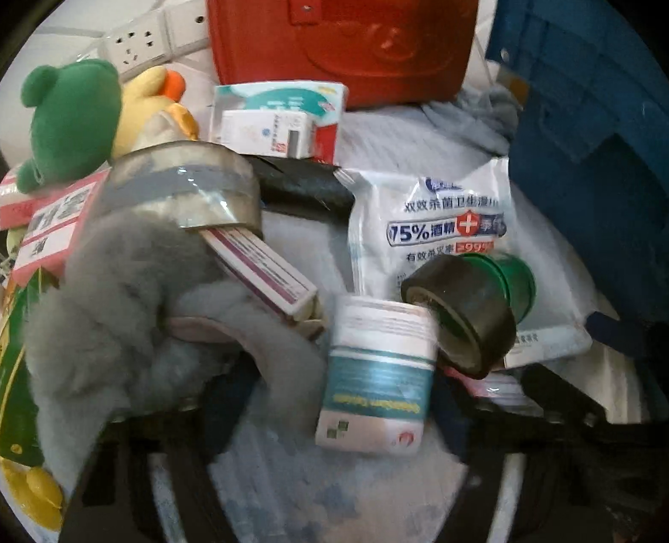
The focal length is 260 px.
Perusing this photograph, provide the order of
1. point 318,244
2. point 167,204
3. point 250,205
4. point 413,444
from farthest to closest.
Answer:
point 318,244, point 250,205, point 167,204, point 413,444

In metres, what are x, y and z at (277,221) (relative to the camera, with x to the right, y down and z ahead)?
(-0.035, -0.031, 0.157)

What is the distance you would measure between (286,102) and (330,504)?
230mm

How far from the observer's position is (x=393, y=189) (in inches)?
4.32

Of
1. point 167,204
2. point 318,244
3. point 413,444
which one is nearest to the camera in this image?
point 413,444

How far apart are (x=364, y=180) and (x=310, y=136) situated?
0.219ft

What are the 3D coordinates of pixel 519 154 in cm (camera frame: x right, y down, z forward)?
(15.9, -10.3, 16.8)

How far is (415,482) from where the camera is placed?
0.09 metres

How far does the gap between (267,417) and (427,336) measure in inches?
3.03

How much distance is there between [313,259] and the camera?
0.14 meters

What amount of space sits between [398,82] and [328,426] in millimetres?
295

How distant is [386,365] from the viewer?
8.0 cm

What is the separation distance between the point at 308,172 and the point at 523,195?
19.0cm

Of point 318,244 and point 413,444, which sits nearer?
point 413,444

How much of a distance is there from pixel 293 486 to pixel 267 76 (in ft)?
0.88

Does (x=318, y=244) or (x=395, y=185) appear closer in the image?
(x=395, y=185)

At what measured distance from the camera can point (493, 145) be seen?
0.651 ft

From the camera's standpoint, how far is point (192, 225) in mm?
100

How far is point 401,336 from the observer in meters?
0.08

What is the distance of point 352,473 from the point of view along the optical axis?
0.09 metres

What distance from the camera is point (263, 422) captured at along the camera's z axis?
10.0cm

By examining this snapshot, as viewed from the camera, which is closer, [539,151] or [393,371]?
[393,371]

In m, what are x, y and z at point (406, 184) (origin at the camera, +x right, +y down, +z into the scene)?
(0.032, -0.039, 0.110)
